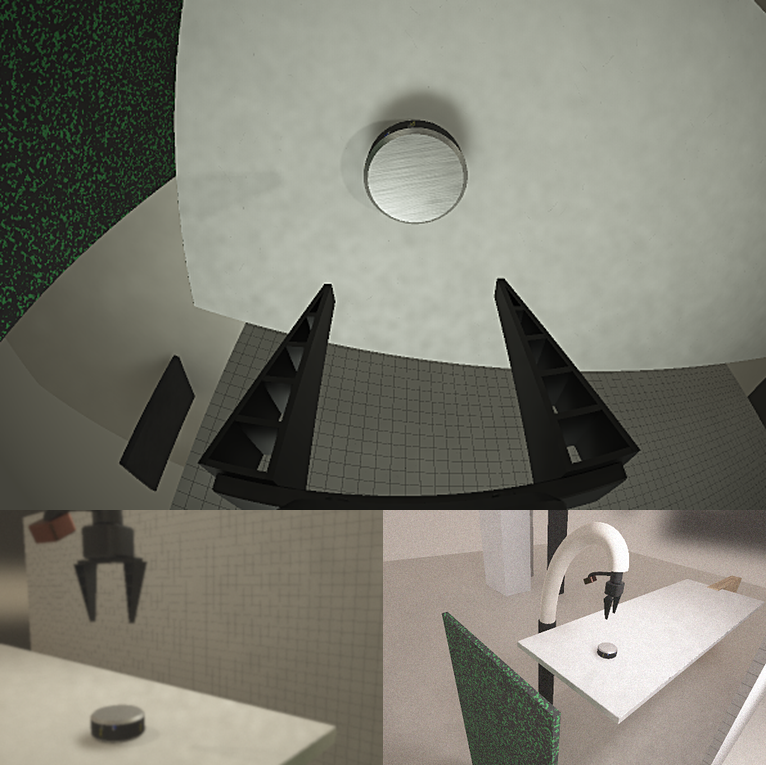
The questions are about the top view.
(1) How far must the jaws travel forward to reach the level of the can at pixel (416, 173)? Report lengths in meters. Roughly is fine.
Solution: The can at pixel (416, 173): 0.14 meters.
